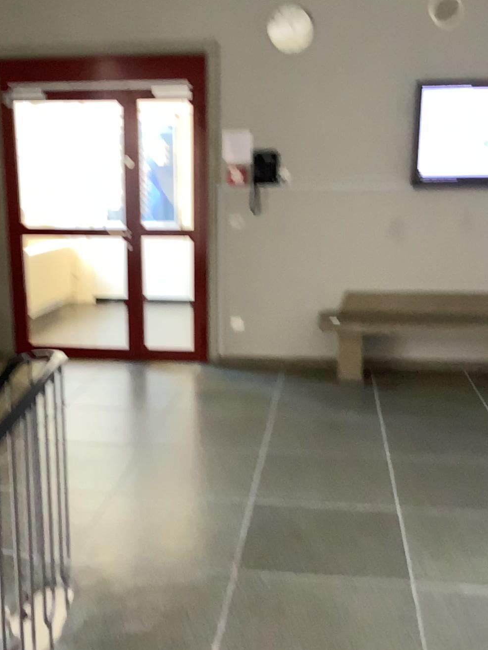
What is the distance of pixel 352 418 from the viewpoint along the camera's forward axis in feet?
15.9

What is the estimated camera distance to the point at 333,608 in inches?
112

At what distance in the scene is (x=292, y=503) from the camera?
3695 millimetres

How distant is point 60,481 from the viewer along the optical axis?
9.16ft

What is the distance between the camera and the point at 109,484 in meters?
3.89

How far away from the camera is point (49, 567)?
8.68ft

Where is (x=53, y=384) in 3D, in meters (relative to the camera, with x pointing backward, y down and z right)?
(-2.85, 0.22, -0.70)

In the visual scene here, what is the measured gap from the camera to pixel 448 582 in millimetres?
3037

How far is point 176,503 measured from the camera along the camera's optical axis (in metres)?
3.67

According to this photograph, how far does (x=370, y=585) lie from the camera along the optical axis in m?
3.00

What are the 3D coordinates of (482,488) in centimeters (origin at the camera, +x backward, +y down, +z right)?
(-392, 81, 117)
